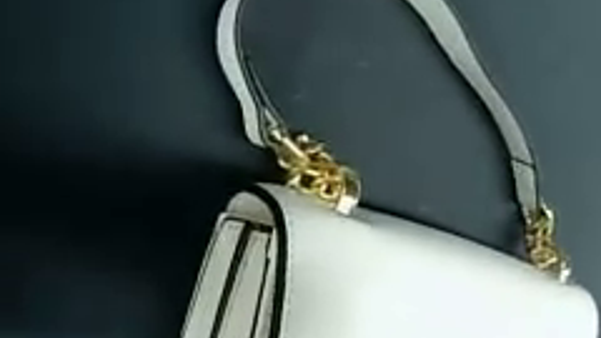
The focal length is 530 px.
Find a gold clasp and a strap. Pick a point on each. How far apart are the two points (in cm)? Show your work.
Gold clasp: pixel (314, 174), depth ~ 17.7 cm
Strap: pixel (264, 123), depth ~ 17.7 cm
Difference across the image ~ 2.4 cm
Depth difference = 17.7 - 17.7 = 0.0 cm
Distance = sqrt(difference across the image**2 + depth difference**2) = sqrt(2.4**2 + 0.0**2) = 2.4 cm
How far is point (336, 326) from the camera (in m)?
0.153
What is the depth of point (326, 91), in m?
0.195
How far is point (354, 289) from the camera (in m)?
0.157
